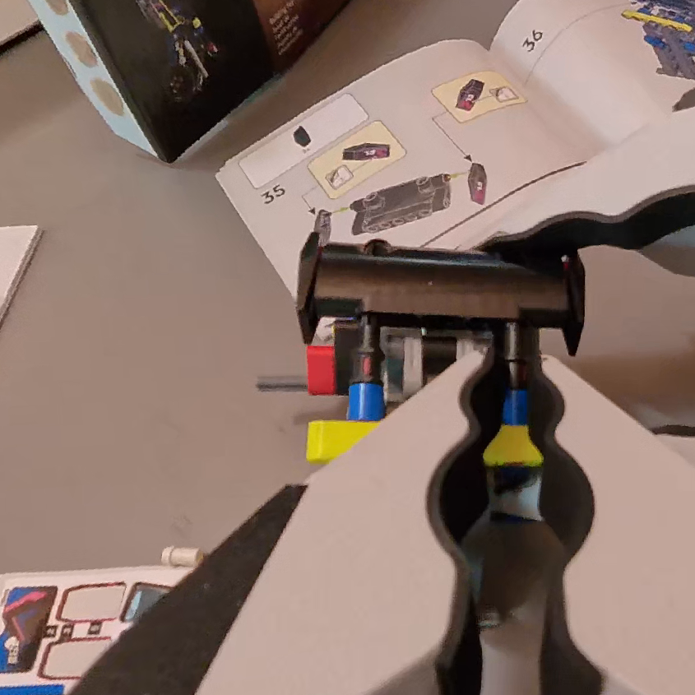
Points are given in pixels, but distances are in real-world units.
Operator: For the log: distance between the spot at pixel (352, 62) and the spot at pixel (102, 76)? Use a full sentence.
Robot: The straight-line distance between the spot at pixel (352, 62) and the spot at pixel (102, 76) is 10.9 cm.
Operator: whats closer to the camera the spot at pixel (352, 62) or the spot at pixel (692, 583)
Use a full sentence.
Robot: Of the spot at pixel (692, 583) and the spot at pixel (352, 62), the one nearer the lens is the spot at pixel (692, 583).
Operator: Estimate how far from the lens the spot at pixel (601, 442) is. Use a full sentence.
Robot: The camera is separated from the spot at pixel (601, 442) by 9.7 cm.
Operator: Does the gap between the lens and the spot at pixel (102, 76) exceed 67 cm? Yes or no?
Robot: No
